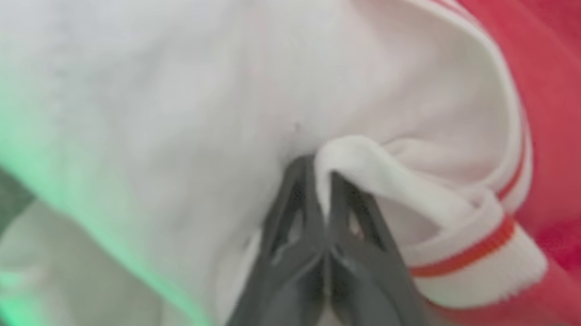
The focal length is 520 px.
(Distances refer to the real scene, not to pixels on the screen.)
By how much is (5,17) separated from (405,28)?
0.232 feet

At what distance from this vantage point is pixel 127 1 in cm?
7.3

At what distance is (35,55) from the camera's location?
6.8 cm

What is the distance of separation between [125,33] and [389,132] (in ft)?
0.176

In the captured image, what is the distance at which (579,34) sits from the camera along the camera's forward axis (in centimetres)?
15.0

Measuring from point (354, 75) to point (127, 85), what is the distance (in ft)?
0.145

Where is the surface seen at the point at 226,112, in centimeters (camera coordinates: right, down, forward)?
(-1.0, -0.8, 8.4)

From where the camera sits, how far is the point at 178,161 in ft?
0.257

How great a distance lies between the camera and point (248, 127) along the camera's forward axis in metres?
0.088

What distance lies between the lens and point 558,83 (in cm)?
13.2

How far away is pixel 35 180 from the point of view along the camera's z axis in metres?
0.070

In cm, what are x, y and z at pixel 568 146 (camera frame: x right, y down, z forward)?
(7.1, -0.4, 13.1)

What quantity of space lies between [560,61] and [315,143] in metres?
0.083

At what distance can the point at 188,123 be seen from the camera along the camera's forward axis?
7.9 cm

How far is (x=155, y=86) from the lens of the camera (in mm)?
76

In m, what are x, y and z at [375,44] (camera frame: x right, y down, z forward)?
(0.017, -0.024, 0.102)
